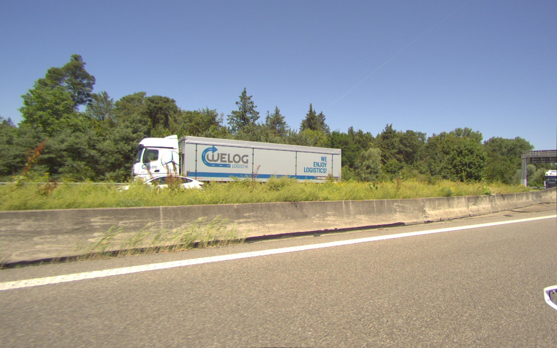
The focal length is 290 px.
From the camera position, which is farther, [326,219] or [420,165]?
[420,165]

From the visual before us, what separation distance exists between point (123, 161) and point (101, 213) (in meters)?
33.6

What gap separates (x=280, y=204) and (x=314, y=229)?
3.68 ft

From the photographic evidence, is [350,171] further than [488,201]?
Yes

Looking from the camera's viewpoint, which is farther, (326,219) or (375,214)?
(375,214)

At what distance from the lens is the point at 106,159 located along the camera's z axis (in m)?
34.6

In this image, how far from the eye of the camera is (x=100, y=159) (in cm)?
3648

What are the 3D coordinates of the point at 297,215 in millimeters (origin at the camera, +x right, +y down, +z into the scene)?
(434, 1000, 7515)

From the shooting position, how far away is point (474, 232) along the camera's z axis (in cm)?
768

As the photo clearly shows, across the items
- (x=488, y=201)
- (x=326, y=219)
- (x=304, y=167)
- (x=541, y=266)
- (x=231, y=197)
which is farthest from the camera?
(x=304, y=167)

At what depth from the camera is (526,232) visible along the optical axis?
314 inches

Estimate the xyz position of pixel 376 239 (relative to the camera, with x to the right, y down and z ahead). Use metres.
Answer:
(2.22, 1.40, 6.63)

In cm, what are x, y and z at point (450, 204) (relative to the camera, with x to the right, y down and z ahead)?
(700, 111, 1175)

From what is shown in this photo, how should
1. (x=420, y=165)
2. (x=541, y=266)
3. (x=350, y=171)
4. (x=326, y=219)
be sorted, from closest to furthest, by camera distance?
(x=541, y=266)
(x=326, y=219)
(x=350, y=171)
(x=420, y=165)

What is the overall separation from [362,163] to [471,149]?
2709 centimetres

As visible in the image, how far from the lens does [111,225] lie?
5.33 metres

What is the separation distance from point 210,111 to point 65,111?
26.0 m

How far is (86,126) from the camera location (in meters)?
40.3

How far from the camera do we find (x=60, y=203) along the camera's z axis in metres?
5.25

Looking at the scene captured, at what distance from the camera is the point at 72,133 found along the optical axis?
110ft

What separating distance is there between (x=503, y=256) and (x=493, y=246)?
0.91 meters

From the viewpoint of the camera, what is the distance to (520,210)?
13.4 metres

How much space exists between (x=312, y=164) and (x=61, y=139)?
3032 cm
